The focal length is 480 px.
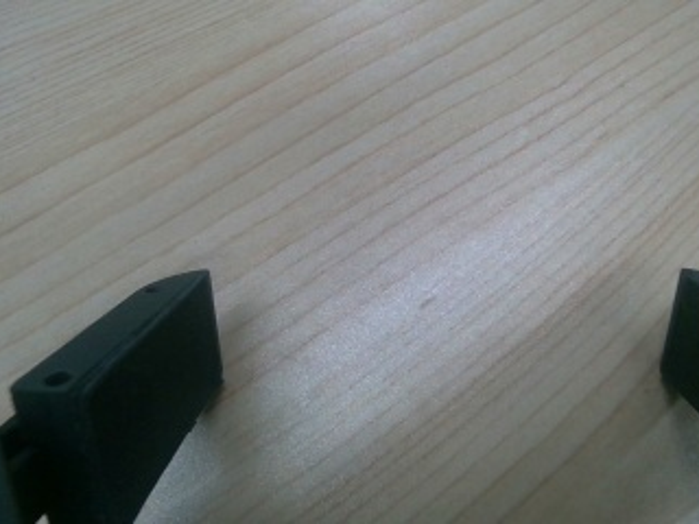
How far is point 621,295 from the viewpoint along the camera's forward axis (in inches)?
4.04

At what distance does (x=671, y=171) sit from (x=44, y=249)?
15.4cm

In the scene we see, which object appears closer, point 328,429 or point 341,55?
point 328,429

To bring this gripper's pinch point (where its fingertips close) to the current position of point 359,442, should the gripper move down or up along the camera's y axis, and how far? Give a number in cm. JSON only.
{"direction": "down", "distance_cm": 2.9}

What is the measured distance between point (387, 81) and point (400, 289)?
0.192ft

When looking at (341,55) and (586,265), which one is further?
(341,55)

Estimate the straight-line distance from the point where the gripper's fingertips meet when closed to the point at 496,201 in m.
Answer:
0.028

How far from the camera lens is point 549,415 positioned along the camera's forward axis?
0.095 m

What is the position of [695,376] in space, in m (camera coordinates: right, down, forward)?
(0.061, 0.020, 0.077)

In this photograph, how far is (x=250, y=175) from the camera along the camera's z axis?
0.120 metres

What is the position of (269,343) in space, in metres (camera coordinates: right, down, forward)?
(-0.017, 0.018, 0.105)

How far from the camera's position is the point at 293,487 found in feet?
0.311

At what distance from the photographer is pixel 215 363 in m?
0.091

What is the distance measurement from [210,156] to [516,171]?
77 mm

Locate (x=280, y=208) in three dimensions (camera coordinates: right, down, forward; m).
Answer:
(-0.016, -0.013, 0.117)

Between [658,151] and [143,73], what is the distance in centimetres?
13.9

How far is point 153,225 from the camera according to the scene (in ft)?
0.386

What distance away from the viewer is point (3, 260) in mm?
117

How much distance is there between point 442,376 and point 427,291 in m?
0.019

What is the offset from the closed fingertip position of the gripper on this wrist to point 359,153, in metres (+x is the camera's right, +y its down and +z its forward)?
(-0.017, -0.035, 0.008)

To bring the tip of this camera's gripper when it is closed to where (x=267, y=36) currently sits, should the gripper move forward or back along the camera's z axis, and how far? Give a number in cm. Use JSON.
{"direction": "forward", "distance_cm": 2.4}

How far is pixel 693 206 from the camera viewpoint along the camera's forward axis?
109mm

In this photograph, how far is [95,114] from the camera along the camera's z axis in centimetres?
13.0

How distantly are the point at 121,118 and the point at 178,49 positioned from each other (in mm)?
26
